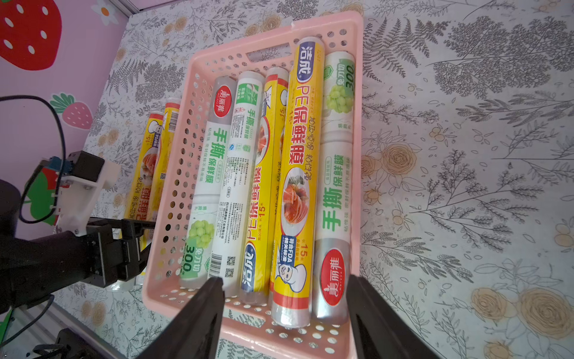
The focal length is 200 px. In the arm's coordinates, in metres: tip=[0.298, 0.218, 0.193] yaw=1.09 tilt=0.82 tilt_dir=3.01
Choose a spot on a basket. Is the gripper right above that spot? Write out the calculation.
Basket: at (321, 340)
Where the gripper would land: (326, 264)
Gap right in the image ~ -0.007 m
Gap up in the image ~ -0.061 m
Image right, in the arm's axes = (cos(yaw), sin(yaw)) = (cos(1.09), sin(1.09)) = (0.462, 0.887)
Image up, in the arm's axes = (-sin(yaw), cos(yaw)) = (-0.887, 0.462)
Move = gap right * image right + gap up * image up = -0.007 * (0.462, 0.887) + (-0.061) * (-0.887, 0.462) = (0.051, -0.034) m
Goal = tip + move = (0.298, 0.218) + (0.051, -0.034) = (0.349, 0.184) m
Length of the move = sqrt(0.051**2 + (-0.034)**2) = 0.061 m
Lined up (within 0.02 m)? 0.061 >= 0.02, so no
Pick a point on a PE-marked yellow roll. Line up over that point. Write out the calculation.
PE-marked yellow roll: at (294, 236)
Where the gripper would land: (326, 264)
Gap right in the image ~ -0.028 m
Gap up in the image ~ 0.026 m
Image right, in the arm's axes = (cos(yaw), sin(yaw)) = (cos(1.09), sin(1.09)) = (0.462, 0.887)
Image up, in the arm's axes = (-sin(yaw), cos(yaw)) = (-0.887, 0.462)
Move = gap right * image right + gap up * image up = -0.028 * (0.462, 0.887) + 0.026 * (-0.887, 0.462) = (-0.036, -0.013) m
Goal = tip + move = (0.298, 0.218) + (-0.036, -0.013) = (0.262, 0.205) m
Length of the move = sqrt((-0.036)**2 + (-0.013)**2) = 0.038 m
Lined up to begin with (within 0.02 m)? 0.038 >= 0.02, so no
